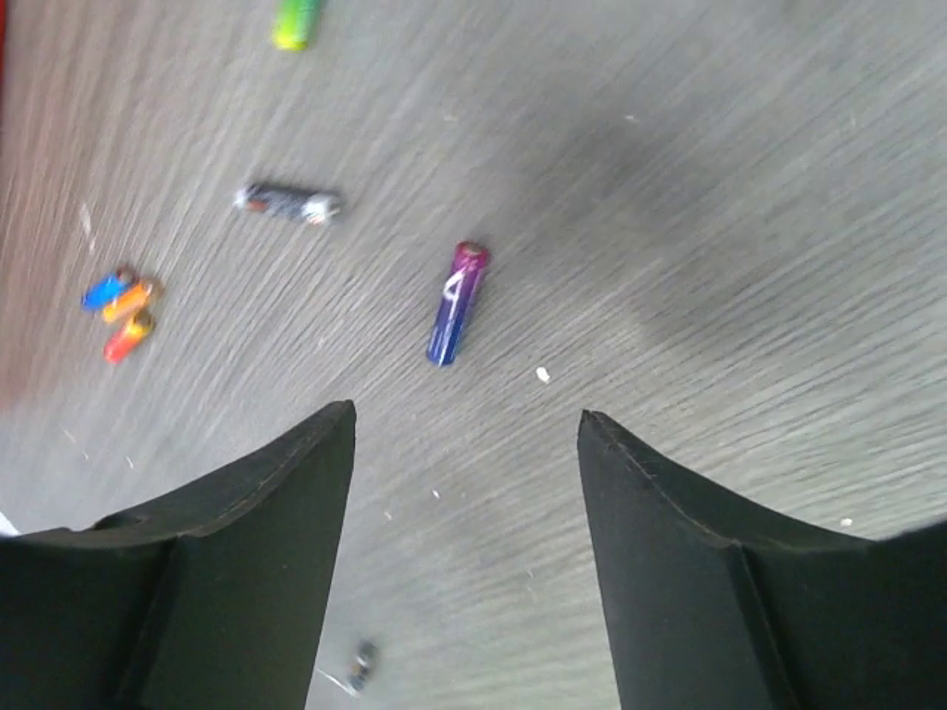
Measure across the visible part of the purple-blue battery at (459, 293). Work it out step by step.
True size: about 4.4 cm
Endpoints: (437, 364), (475, 242)
Size in pixels = sqrt((475 - 437)^2 + (364 - 242)^2) = 128 px
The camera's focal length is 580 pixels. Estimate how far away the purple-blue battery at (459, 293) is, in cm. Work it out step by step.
Distance from the camera = focal length * true size / size in pixels = 580 * 4.4 / 128 = 19.9 cm
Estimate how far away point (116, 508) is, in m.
0.405
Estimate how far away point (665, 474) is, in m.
0.100
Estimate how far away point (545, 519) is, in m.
0.216
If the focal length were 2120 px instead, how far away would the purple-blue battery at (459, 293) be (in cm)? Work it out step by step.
Distance from the camera = focal length * true size / size in pixels = 2120 * 4.4 / 128 = 72.9 cm
